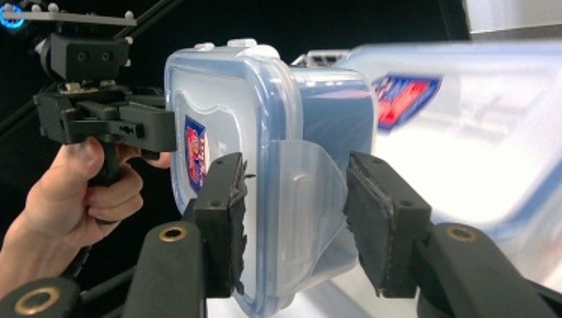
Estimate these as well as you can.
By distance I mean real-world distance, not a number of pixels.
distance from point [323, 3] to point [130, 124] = 131 centimetres
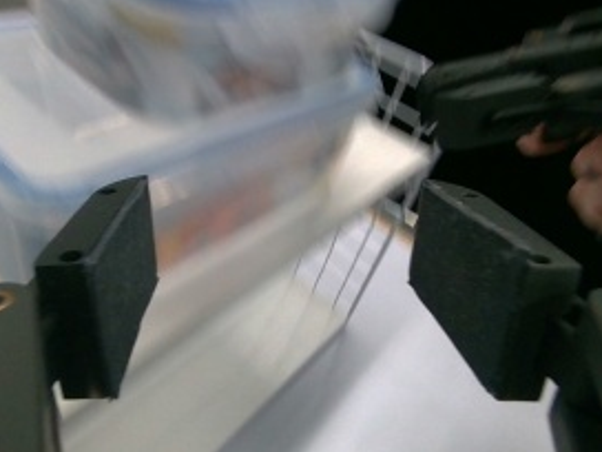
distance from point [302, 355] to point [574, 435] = 36 centimetres
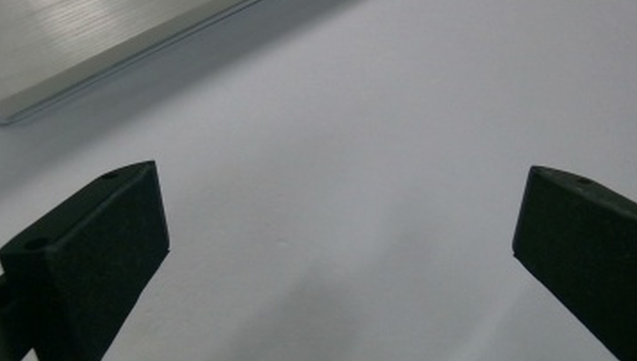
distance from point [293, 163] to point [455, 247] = 8 centimetres
